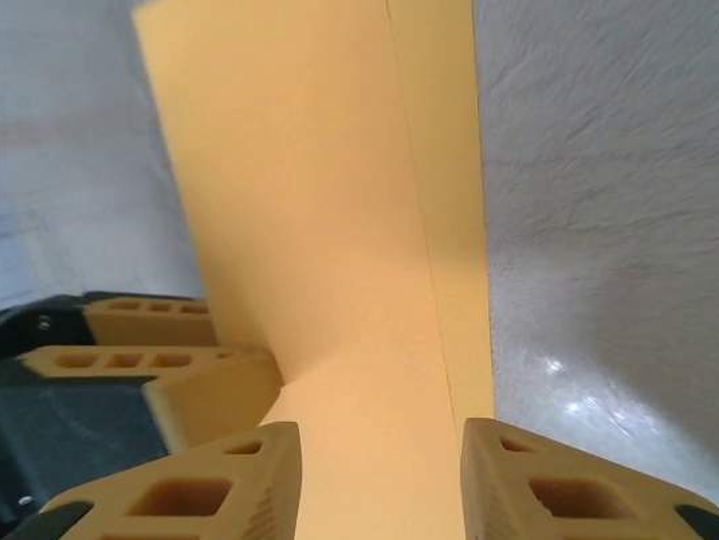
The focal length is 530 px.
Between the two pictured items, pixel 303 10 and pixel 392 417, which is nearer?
pixel 303 10

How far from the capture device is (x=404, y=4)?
0.104 m

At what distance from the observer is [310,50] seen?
0.125 metres

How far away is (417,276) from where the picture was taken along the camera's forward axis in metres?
0.125

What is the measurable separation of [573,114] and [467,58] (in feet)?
0.078

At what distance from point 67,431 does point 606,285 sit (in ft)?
0.412

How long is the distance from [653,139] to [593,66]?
0.015 metres

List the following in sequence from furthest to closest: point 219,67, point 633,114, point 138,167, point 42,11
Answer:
point 42,11
point 138,167
point 219,67
point 633,114

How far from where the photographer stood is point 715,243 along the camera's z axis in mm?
75

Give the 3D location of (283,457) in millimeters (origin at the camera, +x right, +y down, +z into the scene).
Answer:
(-12, 29, 82)

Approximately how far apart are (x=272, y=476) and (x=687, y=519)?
2.06 inches

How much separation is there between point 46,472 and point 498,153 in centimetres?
12.9

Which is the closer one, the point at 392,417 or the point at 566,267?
the point at 566,267

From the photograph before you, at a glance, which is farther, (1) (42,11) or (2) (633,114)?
(1) (42,11)

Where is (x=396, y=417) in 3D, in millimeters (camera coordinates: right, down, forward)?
(10, 40, 146)

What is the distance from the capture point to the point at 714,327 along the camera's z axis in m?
0.079

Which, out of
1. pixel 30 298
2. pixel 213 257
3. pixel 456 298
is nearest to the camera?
pixel 456 298

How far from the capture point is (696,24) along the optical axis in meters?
0.068

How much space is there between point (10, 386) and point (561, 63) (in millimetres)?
138

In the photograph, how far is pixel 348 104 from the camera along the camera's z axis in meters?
0.122

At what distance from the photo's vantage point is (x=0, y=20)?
35.3cm

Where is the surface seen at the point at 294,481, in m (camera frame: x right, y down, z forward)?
(-0.011, 0.036, 0.092)

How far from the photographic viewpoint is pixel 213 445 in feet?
0.270
